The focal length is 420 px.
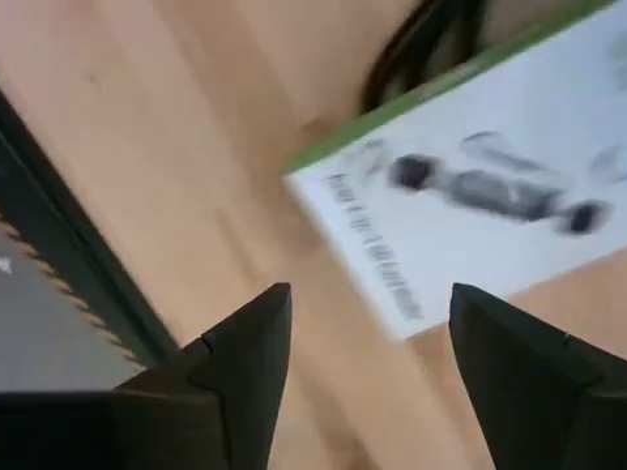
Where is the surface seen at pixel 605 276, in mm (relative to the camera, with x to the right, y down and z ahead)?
(108, 15, 149)

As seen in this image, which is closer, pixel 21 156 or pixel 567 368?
pixel 567 368

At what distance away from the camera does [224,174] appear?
146 mm

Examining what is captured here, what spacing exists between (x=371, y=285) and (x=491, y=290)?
3.6 cm

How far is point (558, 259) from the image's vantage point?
118mm

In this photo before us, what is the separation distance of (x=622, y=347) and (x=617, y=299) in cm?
2.4

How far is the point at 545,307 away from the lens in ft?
0.516

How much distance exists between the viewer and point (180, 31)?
0.134 metres

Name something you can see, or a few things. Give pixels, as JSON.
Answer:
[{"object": "black cord", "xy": [426, 54]}]

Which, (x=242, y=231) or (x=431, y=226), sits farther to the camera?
(x=242, y=231)

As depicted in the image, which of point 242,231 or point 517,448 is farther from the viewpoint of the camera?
point 242,231

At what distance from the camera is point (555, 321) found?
0.521ft

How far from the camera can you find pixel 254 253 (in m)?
0.154

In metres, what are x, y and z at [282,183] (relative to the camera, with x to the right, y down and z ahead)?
(-0.010, -0.017, 0.145)

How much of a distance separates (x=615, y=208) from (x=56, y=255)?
191 mm

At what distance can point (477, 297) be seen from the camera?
96 millimetres

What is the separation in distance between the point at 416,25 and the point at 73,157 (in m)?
0.121

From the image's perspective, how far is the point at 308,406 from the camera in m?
0.176
